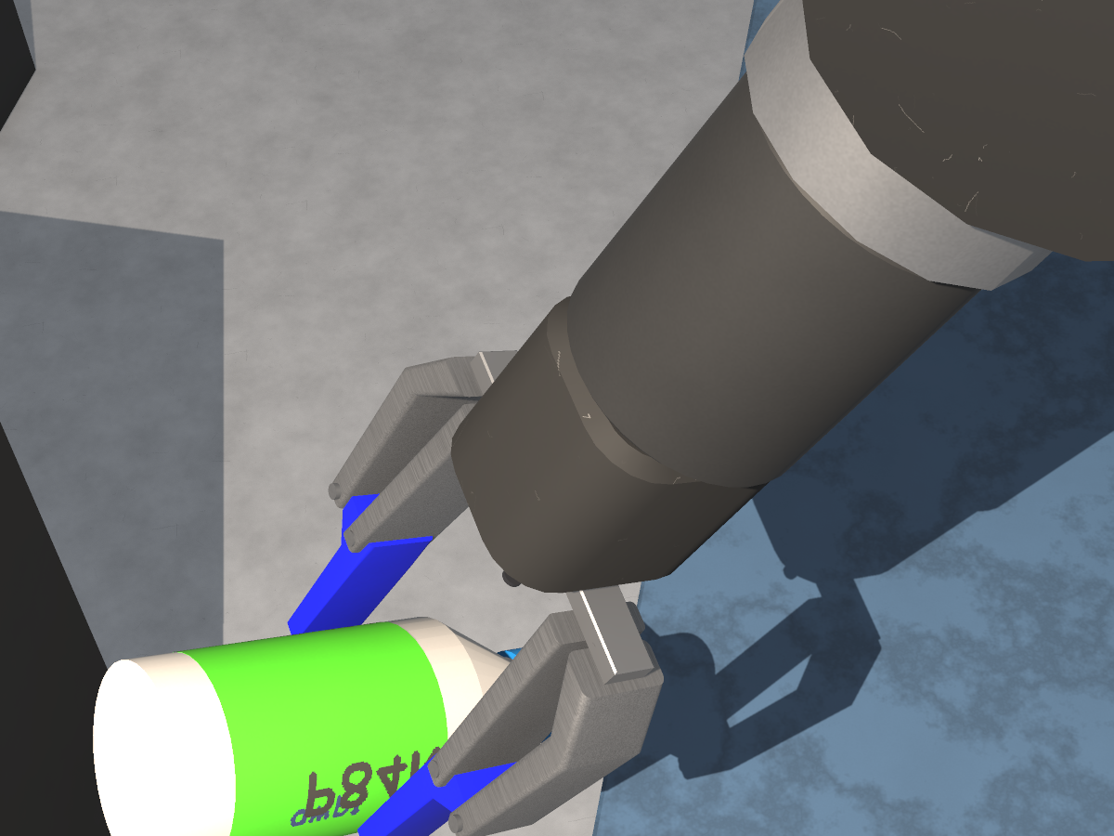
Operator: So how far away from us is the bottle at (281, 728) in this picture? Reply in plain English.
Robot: From the lens, the bottle at (281, 728) is about 456 mm away.
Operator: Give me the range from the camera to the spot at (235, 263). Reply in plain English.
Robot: Looking through the camera, the spot at (235, 263) is about 2251 mm away.
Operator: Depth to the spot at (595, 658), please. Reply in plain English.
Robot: The distance from the camera to the spot at (595, 658) is 398 mm.
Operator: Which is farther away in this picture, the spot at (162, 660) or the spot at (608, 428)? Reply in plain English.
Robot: When the spot at (162, 660) and the spot at (608, 428) are compared by camera distance, the farther is the spot at (162, 660).
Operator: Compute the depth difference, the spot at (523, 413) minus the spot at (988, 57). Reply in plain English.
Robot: Seen from the camera, the spot at (523, 413) lies further off than the spot at (988, 57) by about 115 mm.
